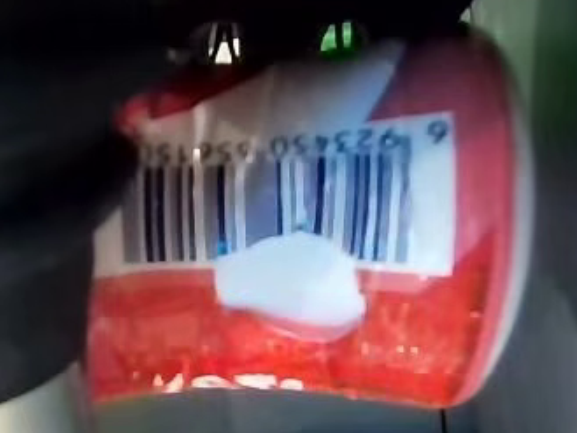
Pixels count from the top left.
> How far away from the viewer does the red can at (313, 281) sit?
About 8.6 centimeters.
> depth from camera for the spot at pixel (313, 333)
About 8.8 centimeters.
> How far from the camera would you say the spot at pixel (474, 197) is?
About 8.5 centimeters.
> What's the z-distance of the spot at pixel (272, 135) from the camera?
About 8.7 centimeters.
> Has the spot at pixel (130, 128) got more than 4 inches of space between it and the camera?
No.
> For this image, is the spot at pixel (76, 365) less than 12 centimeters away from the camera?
Yes.
